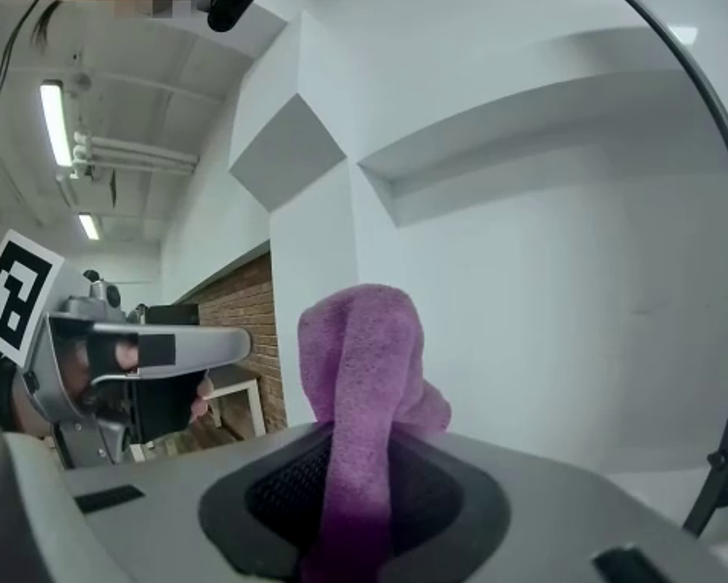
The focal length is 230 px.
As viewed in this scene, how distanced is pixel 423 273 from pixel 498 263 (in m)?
0.196

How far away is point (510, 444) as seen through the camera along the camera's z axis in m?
0.455

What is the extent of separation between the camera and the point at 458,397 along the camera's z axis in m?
0.553

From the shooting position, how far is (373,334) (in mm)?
99

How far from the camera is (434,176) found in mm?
597

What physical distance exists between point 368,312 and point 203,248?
1.966 m

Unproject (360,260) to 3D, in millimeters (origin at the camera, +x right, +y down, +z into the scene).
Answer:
(-7, -73, 536)

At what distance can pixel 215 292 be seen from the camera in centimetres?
178.0

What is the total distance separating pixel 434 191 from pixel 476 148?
157 mm

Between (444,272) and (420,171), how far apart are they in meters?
0.299

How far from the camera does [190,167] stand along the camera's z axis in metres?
2.051

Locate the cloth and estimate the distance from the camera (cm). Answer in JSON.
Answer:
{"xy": [359, 428], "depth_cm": 8.1}

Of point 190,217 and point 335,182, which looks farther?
point 190,217

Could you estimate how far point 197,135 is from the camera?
1.914 m

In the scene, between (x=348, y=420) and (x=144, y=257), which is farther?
(x=144, y=257)

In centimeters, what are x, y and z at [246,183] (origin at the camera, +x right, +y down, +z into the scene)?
(-40.4, -38.1, 72.0)

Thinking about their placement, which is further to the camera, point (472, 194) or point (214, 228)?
point (214, 228)

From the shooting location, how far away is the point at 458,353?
1.835ft
